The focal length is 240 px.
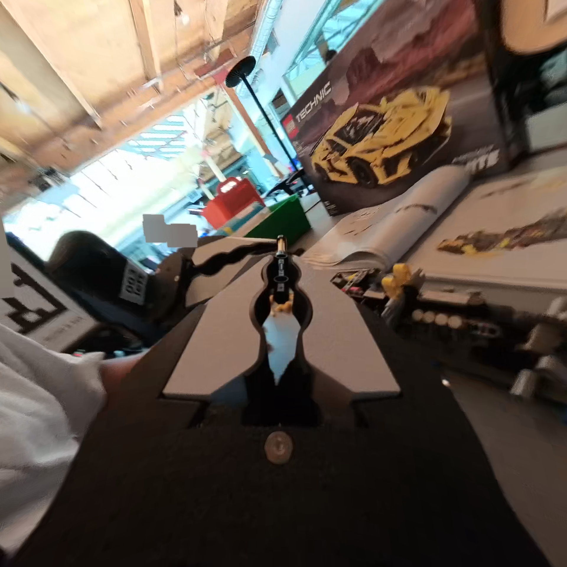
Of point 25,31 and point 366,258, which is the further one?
point 25,31

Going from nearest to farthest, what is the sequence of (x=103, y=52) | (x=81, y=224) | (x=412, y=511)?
(x=412, y=511)
(x=103, y=52)
(x=81, y=224)

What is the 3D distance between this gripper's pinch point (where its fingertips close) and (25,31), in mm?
4054

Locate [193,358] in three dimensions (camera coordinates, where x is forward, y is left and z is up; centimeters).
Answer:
(7.3, 2.8, -2.3)

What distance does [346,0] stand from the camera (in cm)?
389.8

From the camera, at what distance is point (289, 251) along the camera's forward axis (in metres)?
0.628

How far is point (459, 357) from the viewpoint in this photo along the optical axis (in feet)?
0.528

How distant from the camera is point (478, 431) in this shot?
0.131 metres

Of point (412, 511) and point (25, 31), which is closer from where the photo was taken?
point (412, 511)

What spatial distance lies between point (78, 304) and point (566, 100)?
8.165 ft

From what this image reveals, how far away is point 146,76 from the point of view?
13.454 feet

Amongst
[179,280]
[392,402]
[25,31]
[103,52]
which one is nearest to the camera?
[392,402]

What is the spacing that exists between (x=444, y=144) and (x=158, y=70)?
515.3 cm

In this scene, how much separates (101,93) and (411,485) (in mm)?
5617

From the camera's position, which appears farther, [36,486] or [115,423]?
[36,486]

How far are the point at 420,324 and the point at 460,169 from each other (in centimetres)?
27.2

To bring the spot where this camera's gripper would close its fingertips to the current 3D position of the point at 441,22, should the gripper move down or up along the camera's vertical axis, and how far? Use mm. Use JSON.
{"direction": "up", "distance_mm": 288}

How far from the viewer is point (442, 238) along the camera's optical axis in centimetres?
27.9

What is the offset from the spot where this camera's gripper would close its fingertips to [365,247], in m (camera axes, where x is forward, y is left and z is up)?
(0.150, -0.104, 0.031)

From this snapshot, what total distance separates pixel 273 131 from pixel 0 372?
122.81 inches

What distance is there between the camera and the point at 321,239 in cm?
54.8

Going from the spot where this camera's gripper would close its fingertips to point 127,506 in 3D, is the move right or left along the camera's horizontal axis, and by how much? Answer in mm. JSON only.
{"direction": "left", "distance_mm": 27}

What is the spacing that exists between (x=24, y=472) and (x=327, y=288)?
0.276 metres

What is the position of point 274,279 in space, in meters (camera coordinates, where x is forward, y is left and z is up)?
(0.125, 0.005, 0.002)

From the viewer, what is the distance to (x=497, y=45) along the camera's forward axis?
0.275 m

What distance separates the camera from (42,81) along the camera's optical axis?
303.9cm

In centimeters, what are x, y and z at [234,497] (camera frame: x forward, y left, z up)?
(4.3, 0.9, -3.9)
